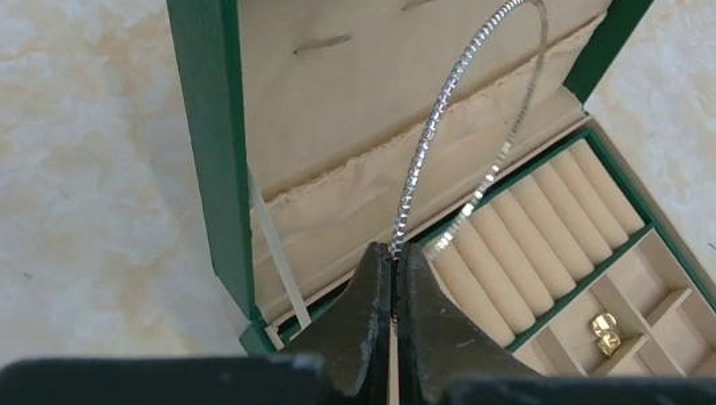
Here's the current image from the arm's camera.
### Between the surface at (511,336) and the surface at (100,27), what's the distance?
A. 278 mm
B. 186 mm
C. 415 mm
A. 278 mm

### When you look at this photo, can you tell me which of the two, the surface at (100,27) or the surface at (316,253), is positioned farther away from the camera that took it?
A. the surface at (100,27)
B. the surface at (316,253)
A. the surface at (100,27)

### Looking at this photo, is the surface at (354,45) farther from the camera than the surface at (511,336)?
A. Yes
B. No
B. No

### Tell me the distance from the camera to the surface at (522,236).
A. 298 mm
B. 165 mm
C. 535 mm
D. 92 mm
A. 298 mm

### Depth to the surface at (471,188), please.
A. 199 mm
B. 297 mm
B. 297 mm

### Report the depth value at the surface at (323,232).
A. 258 mm
B. 138 mm
A. 258 mm

